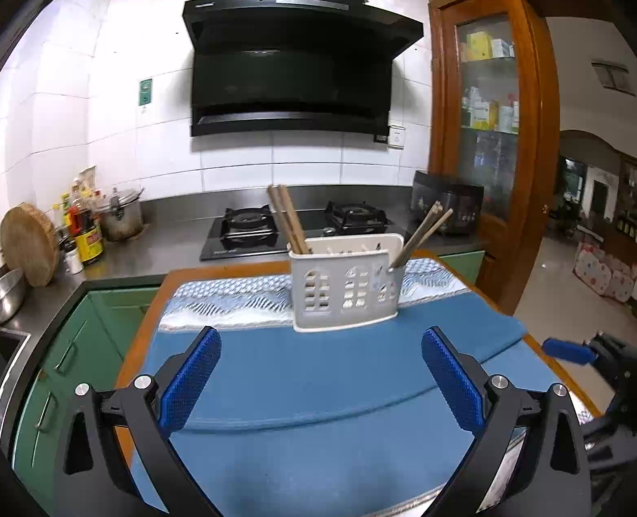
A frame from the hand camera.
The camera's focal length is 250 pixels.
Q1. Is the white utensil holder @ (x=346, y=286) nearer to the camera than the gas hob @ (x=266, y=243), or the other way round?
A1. white utensil holder

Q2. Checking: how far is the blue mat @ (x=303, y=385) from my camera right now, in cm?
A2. 31.2

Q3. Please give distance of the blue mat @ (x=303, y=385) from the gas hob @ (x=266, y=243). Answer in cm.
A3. 56.8

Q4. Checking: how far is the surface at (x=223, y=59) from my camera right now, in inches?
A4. 28.2

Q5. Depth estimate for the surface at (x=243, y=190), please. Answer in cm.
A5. 106.6

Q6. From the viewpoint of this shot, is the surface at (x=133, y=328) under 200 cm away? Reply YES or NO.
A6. YES

